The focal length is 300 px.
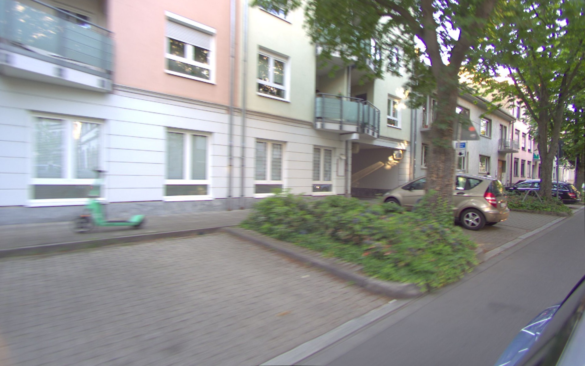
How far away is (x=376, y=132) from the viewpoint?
1415cm

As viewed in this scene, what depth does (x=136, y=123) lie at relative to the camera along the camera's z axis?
7.82 metres

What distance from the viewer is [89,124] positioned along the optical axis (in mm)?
7343

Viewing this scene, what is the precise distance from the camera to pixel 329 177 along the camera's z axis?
13.1 meters

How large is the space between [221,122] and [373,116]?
284 inches

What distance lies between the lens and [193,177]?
358 inches

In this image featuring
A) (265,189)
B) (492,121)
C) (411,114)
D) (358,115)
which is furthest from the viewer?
(492,121)

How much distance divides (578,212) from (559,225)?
6.07 meters

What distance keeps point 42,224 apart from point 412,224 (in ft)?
24.6

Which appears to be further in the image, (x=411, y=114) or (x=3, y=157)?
(x=411, y=114)

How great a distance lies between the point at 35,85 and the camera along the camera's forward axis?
21.3ft

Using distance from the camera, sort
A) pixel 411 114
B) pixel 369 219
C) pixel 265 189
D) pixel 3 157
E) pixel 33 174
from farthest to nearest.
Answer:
1. pixel 411 114
2. pixel 265 189
3. pixel 33 174
4. pixel 3 157
5. pixel 369 219

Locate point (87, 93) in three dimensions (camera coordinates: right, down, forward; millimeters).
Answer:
(-4721, -1953, 7120)

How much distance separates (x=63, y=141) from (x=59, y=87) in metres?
1.18

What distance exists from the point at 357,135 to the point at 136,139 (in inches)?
329

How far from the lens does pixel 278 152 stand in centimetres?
1120

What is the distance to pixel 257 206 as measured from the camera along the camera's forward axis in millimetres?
6755

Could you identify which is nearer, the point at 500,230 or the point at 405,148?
the point at 500,230

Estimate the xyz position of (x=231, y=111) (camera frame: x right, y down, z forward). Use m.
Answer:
(-1.78, -2.04, 9.47)

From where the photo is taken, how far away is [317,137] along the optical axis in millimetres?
12220

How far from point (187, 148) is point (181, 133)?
1.49 feet

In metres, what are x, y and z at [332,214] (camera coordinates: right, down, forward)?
(0.83, 0.63, 5.64)

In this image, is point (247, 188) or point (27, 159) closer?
point (27, 159)
